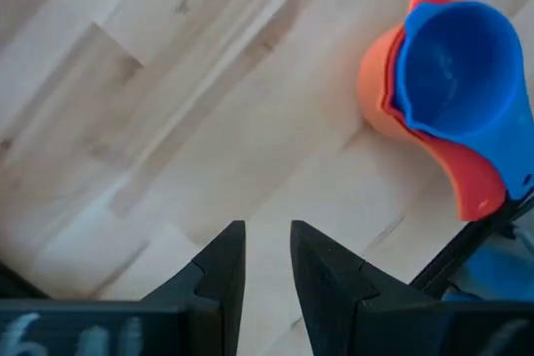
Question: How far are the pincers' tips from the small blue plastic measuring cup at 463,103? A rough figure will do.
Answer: approx. 18 cm

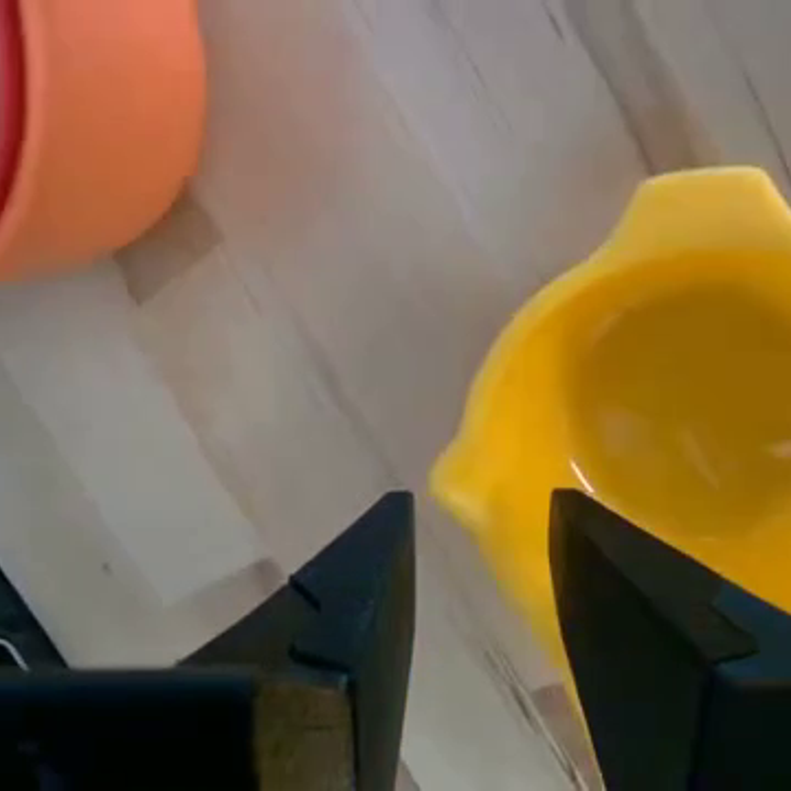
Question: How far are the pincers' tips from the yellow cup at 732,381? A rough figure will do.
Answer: approx. 5 cm

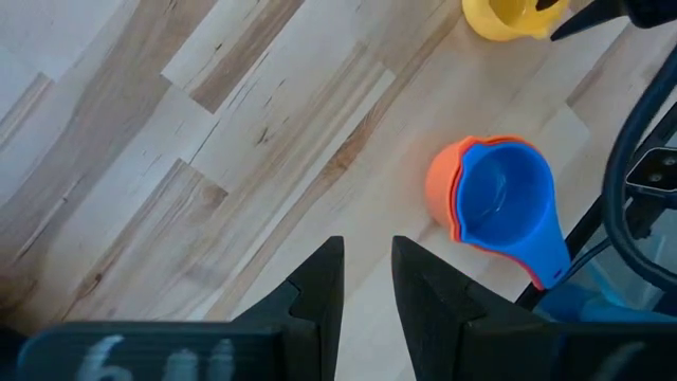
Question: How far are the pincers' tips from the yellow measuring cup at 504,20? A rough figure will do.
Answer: approx. 23 cm

